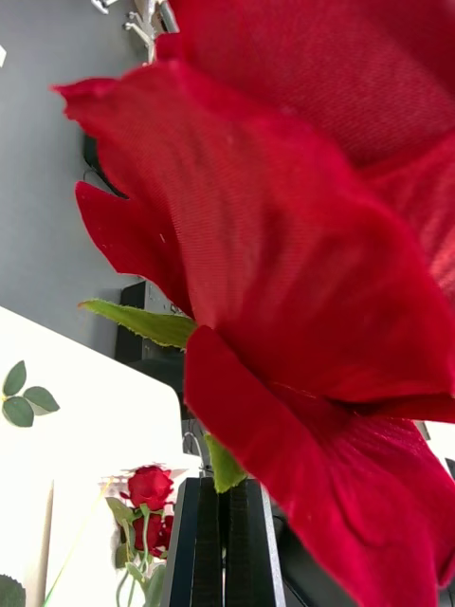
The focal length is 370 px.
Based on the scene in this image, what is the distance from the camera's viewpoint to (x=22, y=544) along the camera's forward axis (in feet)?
1.506

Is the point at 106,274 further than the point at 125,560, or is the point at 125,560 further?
the point at 106,274

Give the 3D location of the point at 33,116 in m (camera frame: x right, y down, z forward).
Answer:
(-1.037, -1.016, 1.989)

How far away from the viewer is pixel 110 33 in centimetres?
331.9

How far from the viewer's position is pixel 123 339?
2.115m

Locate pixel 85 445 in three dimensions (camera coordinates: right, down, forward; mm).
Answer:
(-231, 235, 612)

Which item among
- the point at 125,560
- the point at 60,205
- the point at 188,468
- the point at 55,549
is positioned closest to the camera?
the point at 55,549

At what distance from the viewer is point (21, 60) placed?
6.574 feet

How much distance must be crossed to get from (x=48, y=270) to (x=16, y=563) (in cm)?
153.5

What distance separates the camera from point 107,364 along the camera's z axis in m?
0.733

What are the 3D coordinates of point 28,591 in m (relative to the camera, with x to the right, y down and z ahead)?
(-0.241, 0.353, 0.451)

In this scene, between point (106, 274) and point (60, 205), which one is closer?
point (60, 205)

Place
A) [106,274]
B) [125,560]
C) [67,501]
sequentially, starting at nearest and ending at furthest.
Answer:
[67,501] → [125,560] → [106,274]

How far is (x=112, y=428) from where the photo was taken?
689 mm

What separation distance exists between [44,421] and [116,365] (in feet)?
0.734

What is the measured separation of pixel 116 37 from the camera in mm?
3441

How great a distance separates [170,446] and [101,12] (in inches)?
155.03

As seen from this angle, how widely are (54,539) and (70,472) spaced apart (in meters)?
0.097

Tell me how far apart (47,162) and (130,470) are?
1906 millimetres

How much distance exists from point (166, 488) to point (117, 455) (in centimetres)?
14.2

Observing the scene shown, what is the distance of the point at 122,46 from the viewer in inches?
139.00

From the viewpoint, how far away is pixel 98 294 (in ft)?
6.880

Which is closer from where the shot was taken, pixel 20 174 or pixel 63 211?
pixel 20 174
